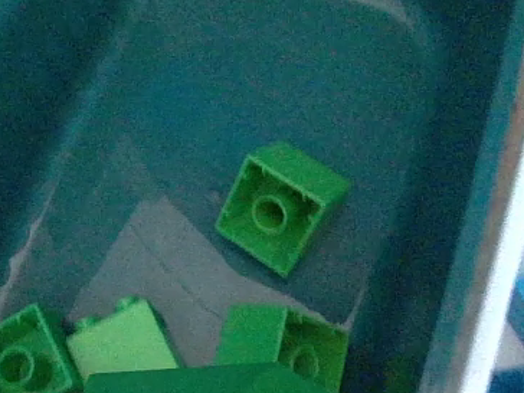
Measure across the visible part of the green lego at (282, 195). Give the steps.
Actual size: about 4.1 cm
Endpoints: (246, 250), (309, 155)
Size in pixels = sqrt((309 - 246)^2 + (250 - 155)^2) = 114 px
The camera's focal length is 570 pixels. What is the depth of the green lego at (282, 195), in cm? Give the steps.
Distance = focal length * actual size / size in pixels = 570 * 4.1 / 114 = 20.5 cm
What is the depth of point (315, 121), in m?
0.225
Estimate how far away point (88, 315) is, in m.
0.211
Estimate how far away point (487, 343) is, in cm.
13.2
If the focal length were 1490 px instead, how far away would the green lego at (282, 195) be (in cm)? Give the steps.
Distance = focal length * actual size / size in pixels = 1490 * 4.1 / 114 = 53.6 cm
